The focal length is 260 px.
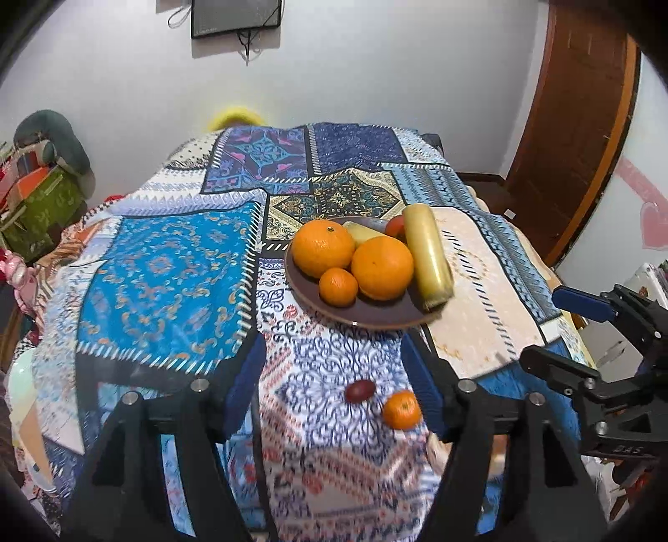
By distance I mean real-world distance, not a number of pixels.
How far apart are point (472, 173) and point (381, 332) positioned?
205.0 centimetres

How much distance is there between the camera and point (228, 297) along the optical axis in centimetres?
24.4

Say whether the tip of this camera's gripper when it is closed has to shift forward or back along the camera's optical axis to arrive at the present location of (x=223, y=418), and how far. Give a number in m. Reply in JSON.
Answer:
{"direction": "back", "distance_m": 0.070}

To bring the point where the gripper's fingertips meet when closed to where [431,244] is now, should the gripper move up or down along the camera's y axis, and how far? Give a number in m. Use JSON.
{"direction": "up", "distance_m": 0.059}

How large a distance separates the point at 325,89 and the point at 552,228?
178.9 centimetres

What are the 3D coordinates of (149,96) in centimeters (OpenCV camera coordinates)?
(-87.8, -81.5, 76.2)

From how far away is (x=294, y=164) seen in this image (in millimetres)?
481

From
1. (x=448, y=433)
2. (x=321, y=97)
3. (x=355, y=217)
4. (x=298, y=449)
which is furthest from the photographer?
(x=321, y=97)

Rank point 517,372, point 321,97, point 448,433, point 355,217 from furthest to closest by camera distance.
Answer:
point 321,97 → point 355,217 → point 517,372 → point 448,433

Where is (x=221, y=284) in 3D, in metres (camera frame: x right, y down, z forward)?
(-0.121, 0.017, 0.256)

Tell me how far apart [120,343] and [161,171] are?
333 millimetres

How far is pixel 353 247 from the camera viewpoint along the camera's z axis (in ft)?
0.873

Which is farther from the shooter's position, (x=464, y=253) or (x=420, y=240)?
(x=464, y=253)

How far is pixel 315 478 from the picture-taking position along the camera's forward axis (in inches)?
5.79

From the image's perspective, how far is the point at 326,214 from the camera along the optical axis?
1.259 ft

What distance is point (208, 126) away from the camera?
101.4cm

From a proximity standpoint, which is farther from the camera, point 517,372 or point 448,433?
point 517,372

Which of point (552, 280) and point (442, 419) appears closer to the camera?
point (442, 419)

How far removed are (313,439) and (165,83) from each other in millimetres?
1389

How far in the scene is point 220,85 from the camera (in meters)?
0.885

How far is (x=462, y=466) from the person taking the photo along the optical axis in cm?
4.1

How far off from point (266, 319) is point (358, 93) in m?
1.323

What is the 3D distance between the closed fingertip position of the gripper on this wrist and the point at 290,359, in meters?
0.110

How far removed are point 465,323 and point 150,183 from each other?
0.533 meters

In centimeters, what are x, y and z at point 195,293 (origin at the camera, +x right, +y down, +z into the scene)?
(-15.5, 2.7, 25.4)

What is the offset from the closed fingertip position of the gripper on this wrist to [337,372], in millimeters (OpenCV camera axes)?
(2, 57, 86)

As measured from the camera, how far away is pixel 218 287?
0.841 feet
